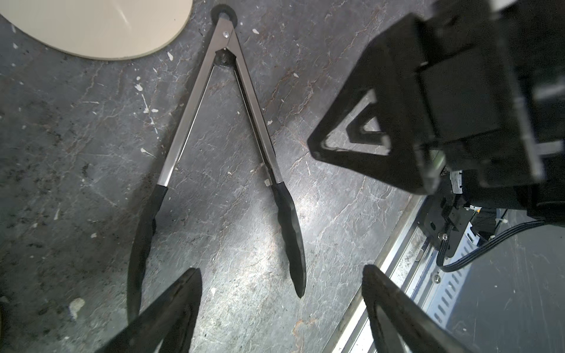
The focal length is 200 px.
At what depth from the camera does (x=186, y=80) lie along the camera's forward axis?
17.1cm

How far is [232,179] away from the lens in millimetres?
177

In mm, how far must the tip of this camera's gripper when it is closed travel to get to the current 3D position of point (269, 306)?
108

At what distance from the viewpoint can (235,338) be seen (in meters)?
0.167

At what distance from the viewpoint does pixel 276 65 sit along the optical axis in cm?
20.2

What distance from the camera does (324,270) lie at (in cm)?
20.1

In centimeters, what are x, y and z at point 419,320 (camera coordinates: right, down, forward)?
(4.3, 4.5, 6.2)

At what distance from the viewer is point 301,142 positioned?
8.03 inches

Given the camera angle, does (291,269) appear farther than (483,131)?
Yes

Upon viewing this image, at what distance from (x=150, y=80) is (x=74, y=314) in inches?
6.54

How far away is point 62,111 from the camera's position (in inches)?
5.54

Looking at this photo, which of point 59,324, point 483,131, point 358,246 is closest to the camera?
point 483,131

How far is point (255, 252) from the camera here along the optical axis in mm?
179

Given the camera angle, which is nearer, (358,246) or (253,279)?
(253,279)

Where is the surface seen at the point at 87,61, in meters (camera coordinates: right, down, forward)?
(-0.147, -0.076, 0.148)

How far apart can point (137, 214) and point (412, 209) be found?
0.294 meters

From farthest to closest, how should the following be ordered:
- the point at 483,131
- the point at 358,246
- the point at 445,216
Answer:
the point at 445,216
the point at 358,246
the point at 483,131

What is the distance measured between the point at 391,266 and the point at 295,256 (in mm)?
129

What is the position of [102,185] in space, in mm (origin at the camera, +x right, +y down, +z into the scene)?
(-132, 12, 145)

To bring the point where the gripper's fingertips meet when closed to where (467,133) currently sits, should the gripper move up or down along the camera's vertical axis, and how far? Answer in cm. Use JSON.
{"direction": "up", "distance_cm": 6.2}

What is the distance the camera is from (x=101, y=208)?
0.144 metres

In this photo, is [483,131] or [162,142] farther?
[162,142]

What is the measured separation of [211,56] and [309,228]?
0.585ft

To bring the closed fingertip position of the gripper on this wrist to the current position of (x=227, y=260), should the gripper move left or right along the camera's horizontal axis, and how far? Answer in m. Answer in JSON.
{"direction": "left", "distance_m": 0.047}

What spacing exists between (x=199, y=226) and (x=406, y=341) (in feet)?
0.488

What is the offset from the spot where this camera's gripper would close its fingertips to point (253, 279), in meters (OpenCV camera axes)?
(-0.025, 0.042, 0.081)

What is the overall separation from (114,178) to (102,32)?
0.105m
